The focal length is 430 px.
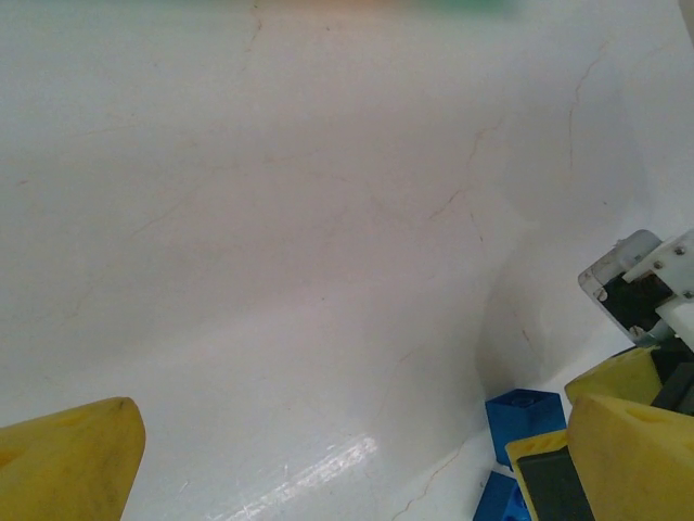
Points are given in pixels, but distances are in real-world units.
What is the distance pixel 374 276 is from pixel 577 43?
318 millimetres

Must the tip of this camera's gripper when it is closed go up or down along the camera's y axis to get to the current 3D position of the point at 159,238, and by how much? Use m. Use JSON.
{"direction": "up", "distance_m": 0.045}

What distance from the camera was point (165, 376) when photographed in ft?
0.604

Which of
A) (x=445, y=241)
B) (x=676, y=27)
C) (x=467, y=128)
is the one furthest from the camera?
(x=676, y=27)

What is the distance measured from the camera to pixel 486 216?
293 mm

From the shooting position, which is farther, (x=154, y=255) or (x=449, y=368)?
(x=449, y=368)

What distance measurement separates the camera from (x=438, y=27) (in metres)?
0.302

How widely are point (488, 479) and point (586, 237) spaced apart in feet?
0.674

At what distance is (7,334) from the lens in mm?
161

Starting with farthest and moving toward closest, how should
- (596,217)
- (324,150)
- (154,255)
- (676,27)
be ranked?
(676,27) → (596,217) → (324,150) → (154,255)

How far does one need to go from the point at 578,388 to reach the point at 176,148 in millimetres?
269

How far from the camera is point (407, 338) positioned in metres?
0.247

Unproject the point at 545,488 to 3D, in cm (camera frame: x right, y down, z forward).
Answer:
(8.8, 10.2, 18.8)

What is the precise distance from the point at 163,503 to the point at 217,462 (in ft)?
0.083

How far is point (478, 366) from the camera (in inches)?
10.56

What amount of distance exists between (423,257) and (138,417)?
0.195 meters

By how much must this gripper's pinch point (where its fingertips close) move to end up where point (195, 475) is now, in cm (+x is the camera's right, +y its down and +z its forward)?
(-6.7, 5.9, 9.0)

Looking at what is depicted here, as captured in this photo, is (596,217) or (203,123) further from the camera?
(596,217)

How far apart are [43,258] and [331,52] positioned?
18.7cm

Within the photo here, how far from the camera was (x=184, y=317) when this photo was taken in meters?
0.192

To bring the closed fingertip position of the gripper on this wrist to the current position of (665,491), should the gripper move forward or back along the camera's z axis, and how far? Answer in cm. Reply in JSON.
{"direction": "back", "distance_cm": 2.7}

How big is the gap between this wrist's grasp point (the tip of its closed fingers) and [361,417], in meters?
0.140

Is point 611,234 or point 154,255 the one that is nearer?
point 154,255

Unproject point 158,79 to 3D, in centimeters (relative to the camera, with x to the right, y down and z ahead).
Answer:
(-9.1, -8.7, 20.4)

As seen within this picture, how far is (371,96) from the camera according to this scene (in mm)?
263

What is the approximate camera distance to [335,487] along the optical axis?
0.696 feet

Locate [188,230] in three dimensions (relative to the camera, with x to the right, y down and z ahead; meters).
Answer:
(-0.074, -0.014, 0.199)
